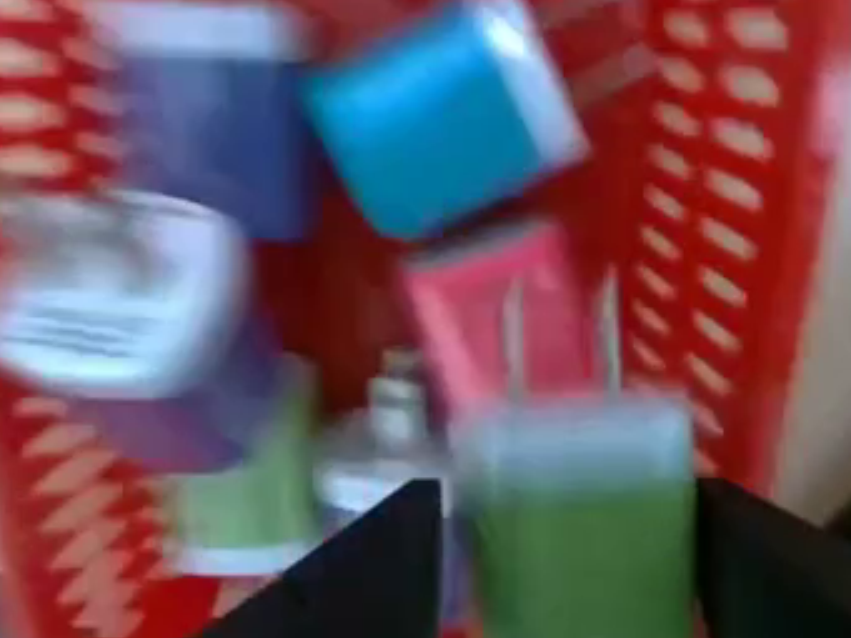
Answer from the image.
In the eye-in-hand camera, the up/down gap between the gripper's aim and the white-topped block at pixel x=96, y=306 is 2.5 cm up.
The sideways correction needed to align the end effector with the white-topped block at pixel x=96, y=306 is 6.3 cm left.
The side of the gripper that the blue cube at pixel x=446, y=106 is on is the left.
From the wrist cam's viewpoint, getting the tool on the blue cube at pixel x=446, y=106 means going up.
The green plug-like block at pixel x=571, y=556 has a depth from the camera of 9.3 cm.
